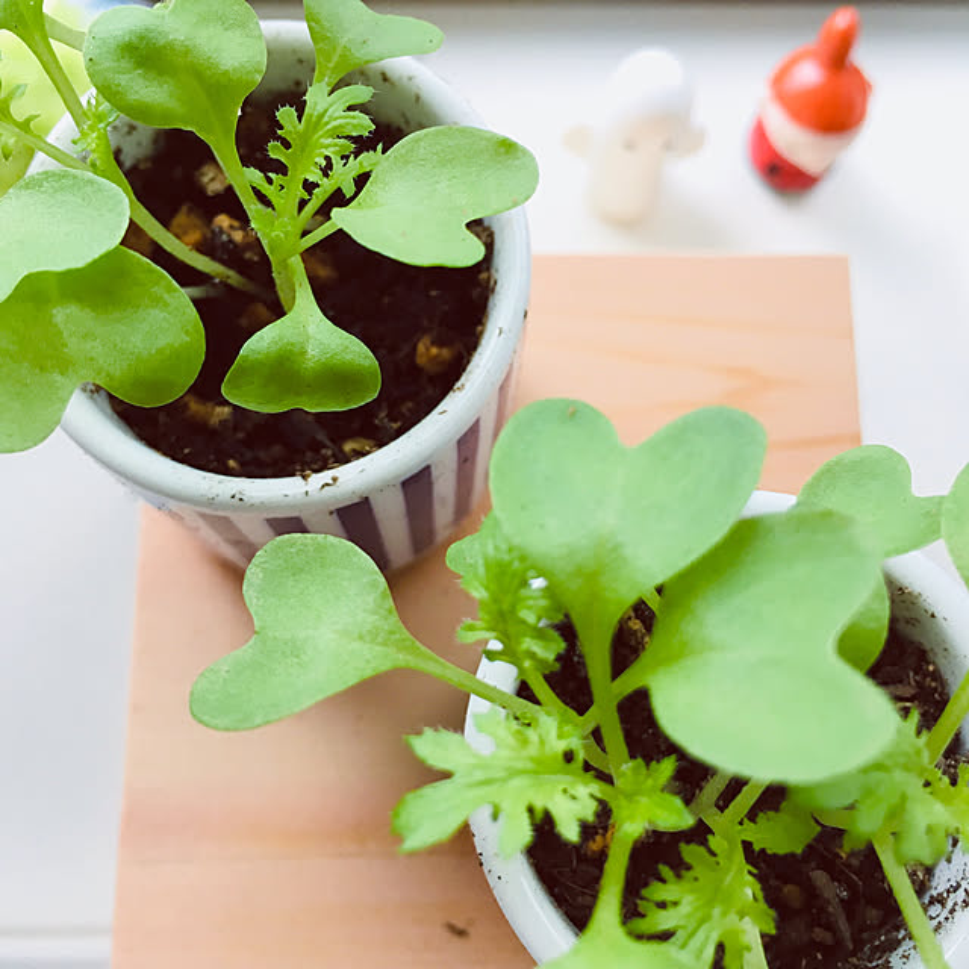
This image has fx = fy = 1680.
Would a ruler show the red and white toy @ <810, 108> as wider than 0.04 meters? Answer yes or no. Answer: no
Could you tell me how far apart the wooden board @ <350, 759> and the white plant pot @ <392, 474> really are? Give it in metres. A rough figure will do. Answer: 0.07 meters
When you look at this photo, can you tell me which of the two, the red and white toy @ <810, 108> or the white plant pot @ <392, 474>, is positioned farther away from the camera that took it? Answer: the red and white toy
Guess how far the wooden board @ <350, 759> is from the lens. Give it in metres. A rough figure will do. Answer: 0.27 meters
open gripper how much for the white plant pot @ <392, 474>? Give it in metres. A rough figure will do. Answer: 0.07 meters
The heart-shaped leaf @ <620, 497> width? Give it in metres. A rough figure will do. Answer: 0.03 meters
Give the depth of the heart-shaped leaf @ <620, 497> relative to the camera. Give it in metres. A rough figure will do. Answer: 0.19 meters
